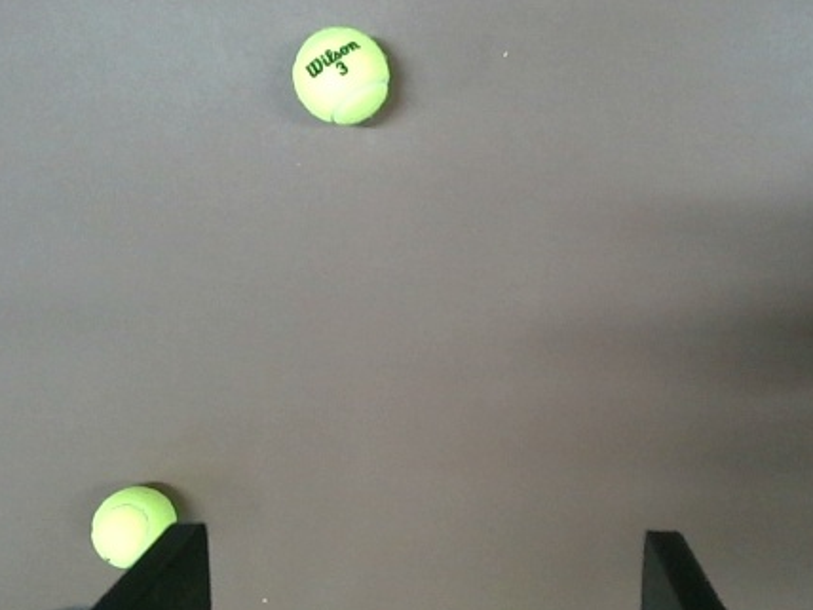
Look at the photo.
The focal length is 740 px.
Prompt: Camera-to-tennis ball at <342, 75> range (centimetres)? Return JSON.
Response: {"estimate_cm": 51.4}

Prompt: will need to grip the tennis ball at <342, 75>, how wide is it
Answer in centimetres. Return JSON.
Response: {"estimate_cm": 6.7}

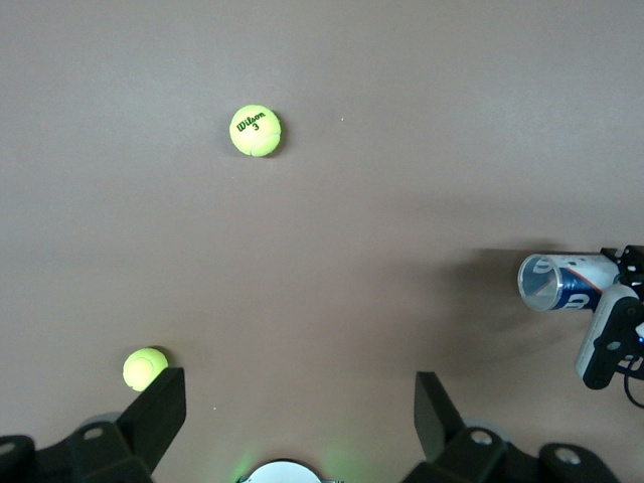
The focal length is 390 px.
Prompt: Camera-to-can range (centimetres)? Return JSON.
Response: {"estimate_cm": 46.1}

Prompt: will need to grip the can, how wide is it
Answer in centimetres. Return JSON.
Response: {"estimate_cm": 6.9}

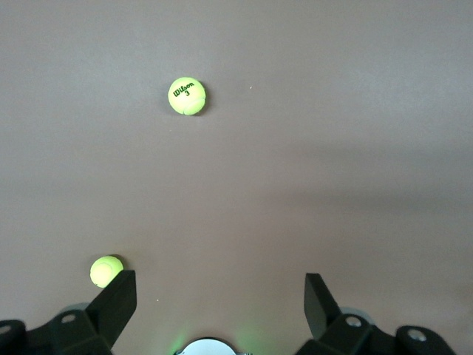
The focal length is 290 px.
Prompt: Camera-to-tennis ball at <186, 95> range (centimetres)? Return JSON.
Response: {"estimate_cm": 51.4}

